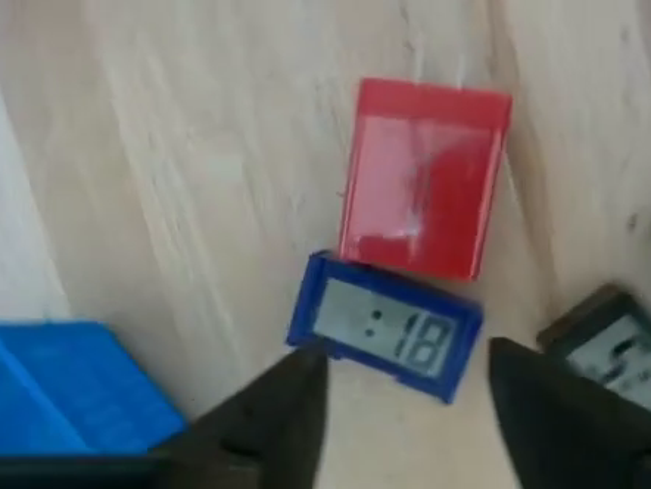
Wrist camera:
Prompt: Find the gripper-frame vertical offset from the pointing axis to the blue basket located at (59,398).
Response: Down: 0.032 m

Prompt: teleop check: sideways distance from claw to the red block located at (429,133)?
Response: Right: 0.009 m

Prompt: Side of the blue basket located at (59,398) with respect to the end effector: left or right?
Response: Left

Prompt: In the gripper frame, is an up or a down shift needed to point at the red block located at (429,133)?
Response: Up

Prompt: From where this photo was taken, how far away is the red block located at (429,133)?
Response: 0.140 m

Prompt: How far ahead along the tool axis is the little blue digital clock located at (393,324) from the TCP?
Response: 0.052 m

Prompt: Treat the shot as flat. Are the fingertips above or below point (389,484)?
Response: Above

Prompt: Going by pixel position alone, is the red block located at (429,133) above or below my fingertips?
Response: Above

